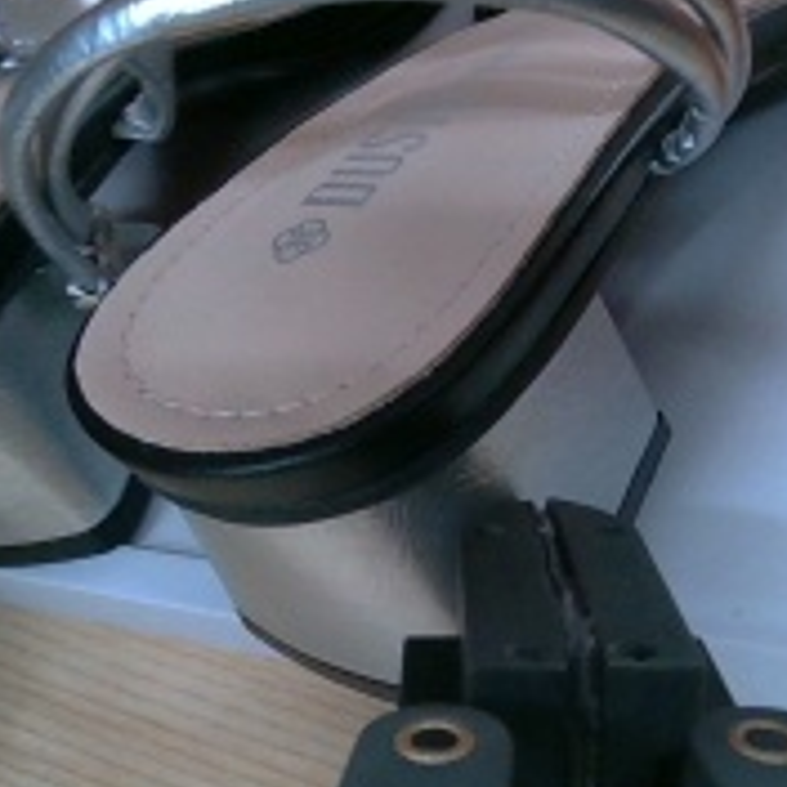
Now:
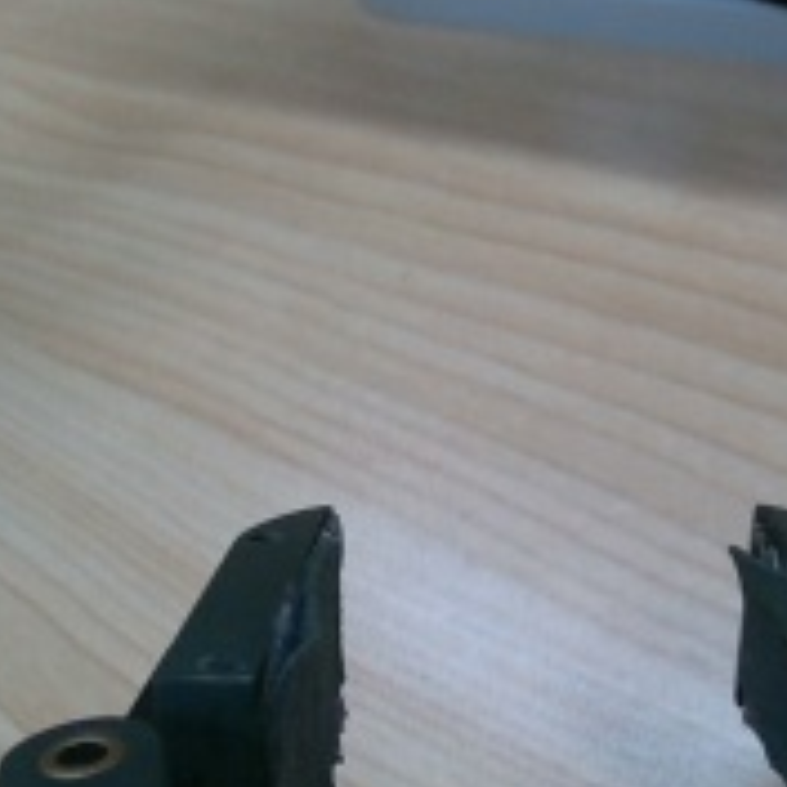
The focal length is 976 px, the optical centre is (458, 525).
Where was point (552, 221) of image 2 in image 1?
out of view
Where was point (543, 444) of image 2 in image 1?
out of view
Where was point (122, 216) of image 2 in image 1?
out of view
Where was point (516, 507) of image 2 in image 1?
out of view
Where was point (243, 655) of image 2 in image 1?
on the gripper
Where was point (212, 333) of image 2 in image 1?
out of view
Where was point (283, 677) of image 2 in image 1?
on the gripper
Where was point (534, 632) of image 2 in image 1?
out of view
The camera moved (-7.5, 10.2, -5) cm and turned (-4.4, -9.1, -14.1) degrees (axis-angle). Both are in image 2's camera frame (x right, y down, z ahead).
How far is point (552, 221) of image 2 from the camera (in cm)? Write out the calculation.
In image 1: out of view, so can't triangulate
Depth by eye ~ 20.0 cm
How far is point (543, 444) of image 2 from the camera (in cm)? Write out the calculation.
In image 1: out of view, so can't triangulate
Depth by eye ~ 17.0 cm
